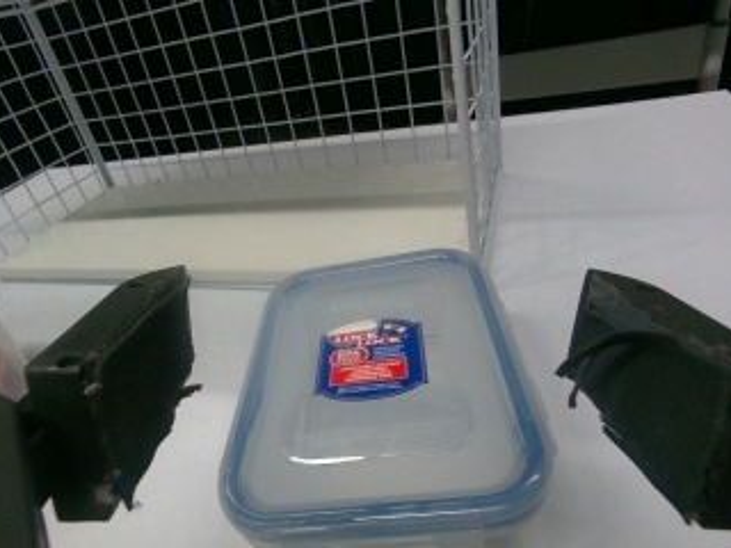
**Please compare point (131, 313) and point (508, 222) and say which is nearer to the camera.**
Point (131, 313)

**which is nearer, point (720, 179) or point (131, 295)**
Point (131, 295)

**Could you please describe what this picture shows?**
A clear plastic food container with a blue-rimmed lid sits on a white surface between two dark gripper fingers, with a white wire rack behind it.

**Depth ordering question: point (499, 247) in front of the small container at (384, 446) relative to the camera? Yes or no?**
No

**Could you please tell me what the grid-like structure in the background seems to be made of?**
White-coated metal wire

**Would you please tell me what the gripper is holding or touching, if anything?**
The gripper is open and doesn't appear to be holding or touching anything.

